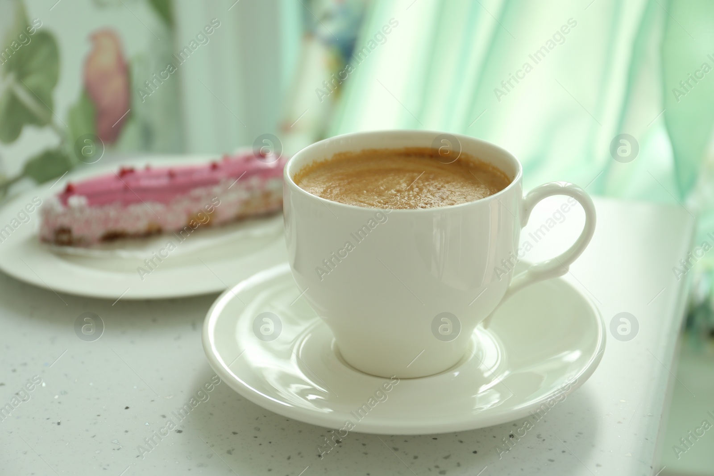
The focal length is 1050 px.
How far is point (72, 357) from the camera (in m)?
0.429
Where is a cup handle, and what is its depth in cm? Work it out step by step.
Location: (565, 256)
Edge pixels: (486, 328), (578, 186)
Span in pixels = √((578 − 486)² + (328 − 186)²) = 169 px
Real span ≈ 6.3 cm
Distance from the camera = focal length × real span / span in pixels = 1050 × 6.3 / 169 = 39.1 cm
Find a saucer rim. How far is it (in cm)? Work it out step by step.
Location: (384, 422)
Edge pixels: (210, 365), (581, 385)
Span in pixels = √((581 − 210)² + (385 − 365)²) = 372 px
Real span ≈ 12.8 cm
Distance from the camera = focal length × real span / span in pixels = 1050 × 12.8 / 372 = 36.1 cm
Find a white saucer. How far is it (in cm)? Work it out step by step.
Location: (417, 406)
Edge pixels: (209, 358), (597, 363)
Span in pixels = √((597 − 209)² + (363 − 358)²) = 388 px
Real span ≈ 14.5 cm
Distance from the camera = focal length × real span / span in pixels = 1050 × 14.5 / 388 = 39.2 cm
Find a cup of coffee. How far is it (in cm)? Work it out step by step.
Location: (410, 241)
Edge pixels: (290, 256), (594, 220)
Span in pixels = √((594 − 290)² + (256 − 220)²) = 306 px
Real span ≈ 11.1 cm
Distance from the camera = focal length × real span / span in pixels = 1050 × 11.1 / 306 = 38.1 cm
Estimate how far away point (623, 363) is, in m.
0.422
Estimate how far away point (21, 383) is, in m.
0.414
